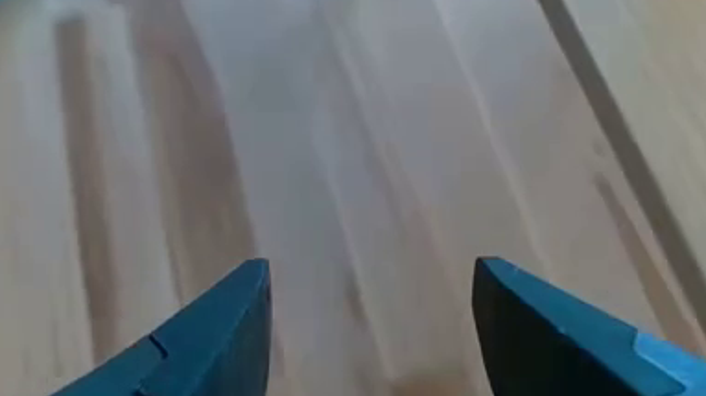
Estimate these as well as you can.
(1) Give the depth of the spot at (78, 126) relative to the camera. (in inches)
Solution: 12.5 inches.
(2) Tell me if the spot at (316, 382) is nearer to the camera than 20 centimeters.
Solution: No.
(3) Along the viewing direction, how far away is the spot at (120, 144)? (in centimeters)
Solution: 31.5 centimeters.
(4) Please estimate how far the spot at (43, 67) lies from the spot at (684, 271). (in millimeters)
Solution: 327 millimeters.
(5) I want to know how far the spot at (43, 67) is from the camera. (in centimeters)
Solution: 32.9 centimeters.
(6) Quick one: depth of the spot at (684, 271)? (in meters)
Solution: 0.159 meters.
